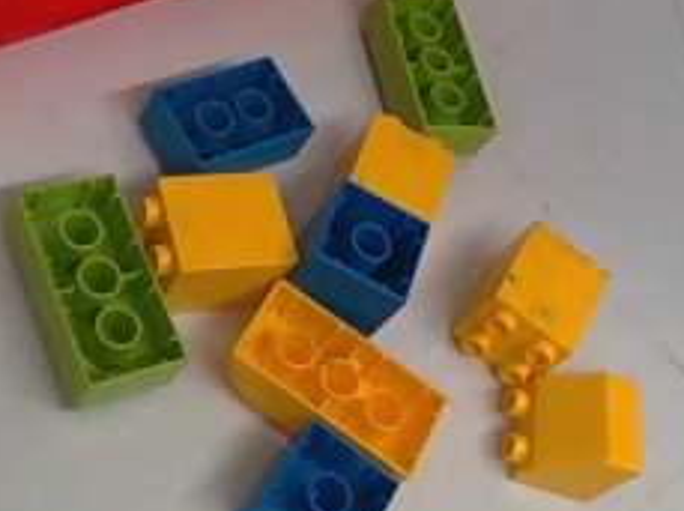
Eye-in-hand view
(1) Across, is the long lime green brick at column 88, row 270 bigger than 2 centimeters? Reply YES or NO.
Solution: YES
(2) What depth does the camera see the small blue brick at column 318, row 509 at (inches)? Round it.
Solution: 13 inches
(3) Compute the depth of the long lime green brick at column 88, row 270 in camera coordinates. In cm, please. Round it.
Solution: 34 centimeters
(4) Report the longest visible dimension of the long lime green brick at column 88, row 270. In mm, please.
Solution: 66 millimeters
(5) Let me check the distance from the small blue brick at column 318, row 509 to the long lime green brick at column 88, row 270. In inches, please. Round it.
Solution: 4 inches
